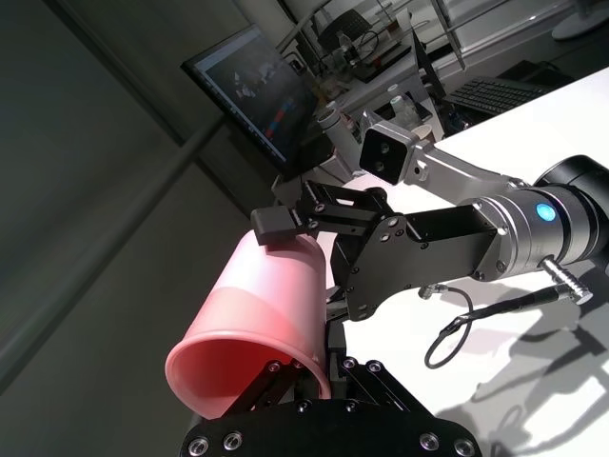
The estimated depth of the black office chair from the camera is 2959 millimeters.
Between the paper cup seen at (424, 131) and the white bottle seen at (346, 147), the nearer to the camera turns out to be the paper cup.
